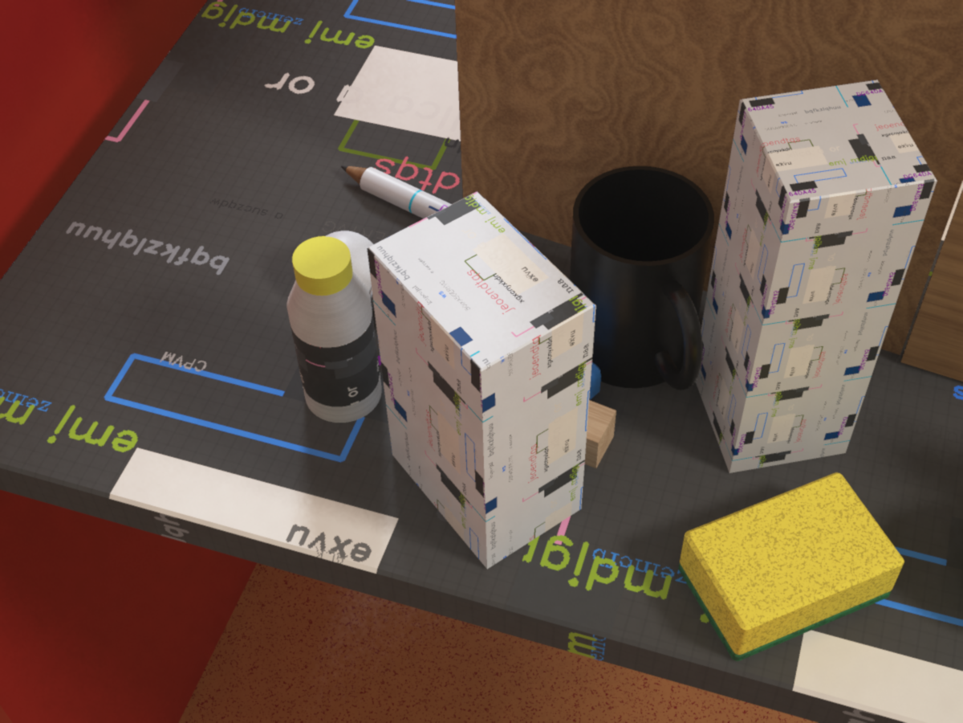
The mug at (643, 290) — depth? 706 mm
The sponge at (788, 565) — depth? 655 mm
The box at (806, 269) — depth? 609 mm
